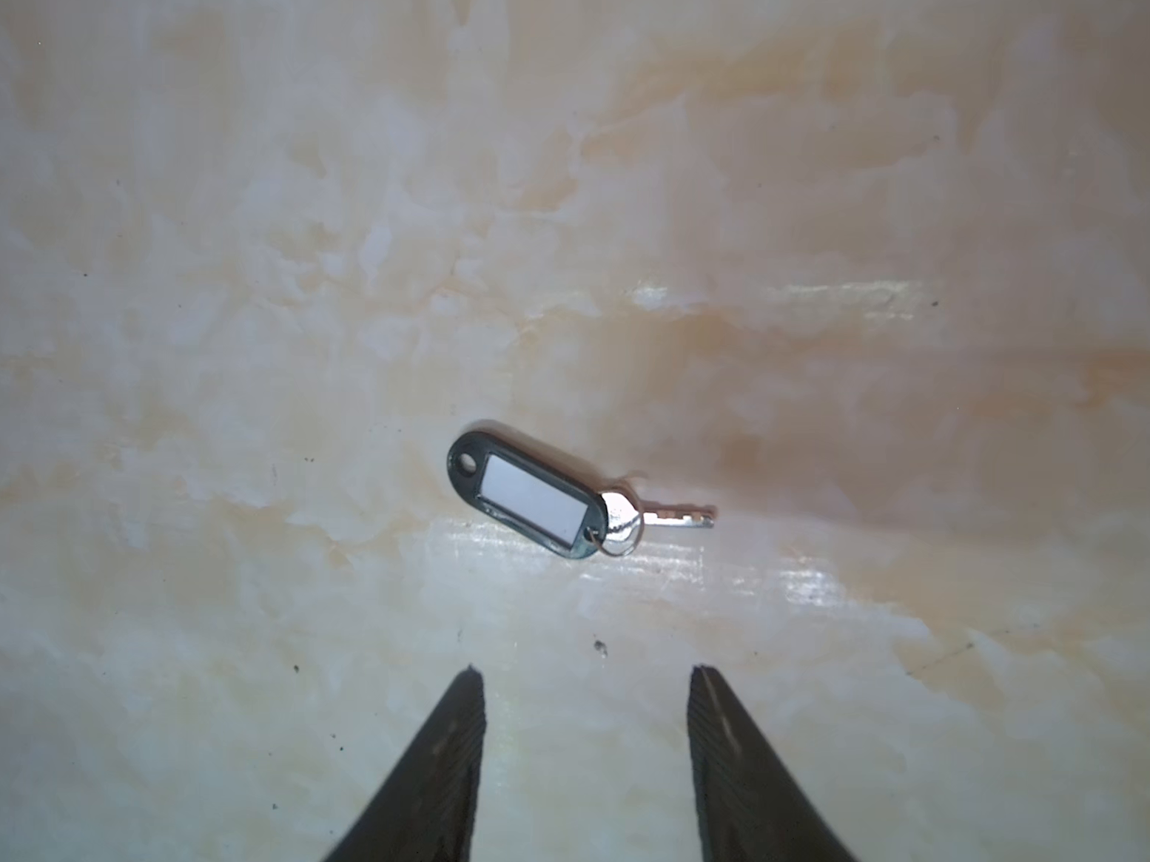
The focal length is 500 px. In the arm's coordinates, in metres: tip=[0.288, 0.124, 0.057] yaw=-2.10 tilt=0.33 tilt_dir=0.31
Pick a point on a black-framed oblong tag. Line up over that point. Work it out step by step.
Black-framed oblong tag: at (545, 501)
Going straight down, the gripper lands at: (621, 566)
Offset right in the picture ≈ -0.020 m
Offset up in the picture ≈ 0.017 m
Picture right, in the arm's axes = (cos(yaw), sin(yaw)) = (cos(-2.10), sin(-2.10)) = (-0.505, -0.863)
Picture up, in the arm's axes = (-sin(yaw), cos(yaw)) = (0.863, -0.505)
Move = offset right · picture right + offset up · picture up = -0.020 · (-0.505, -0.863) + 0.017 · (0.863, -0.505) = (0.025, 0.009) m
Goal = tip + move = (0.288, 0.124) + (0.025, 0.009) = (0.313, 0.133) m
Length of the move = √(0.025² + 0.009²) = 0.027 m
Lined up before the move (within 0.02 m)? 0.027 ≥ 0.02, so no
